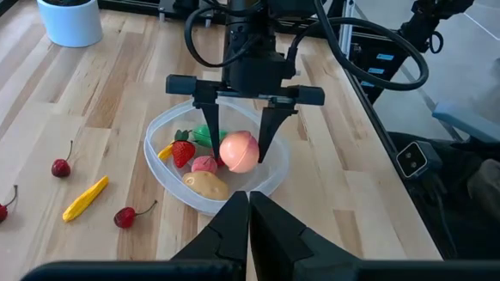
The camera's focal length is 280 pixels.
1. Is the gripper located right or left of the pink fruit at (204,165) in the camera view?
right
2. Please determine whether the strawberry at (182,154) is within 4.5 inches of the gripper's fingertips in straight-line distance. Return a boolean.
false
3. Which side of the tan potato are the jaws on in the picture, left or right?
right
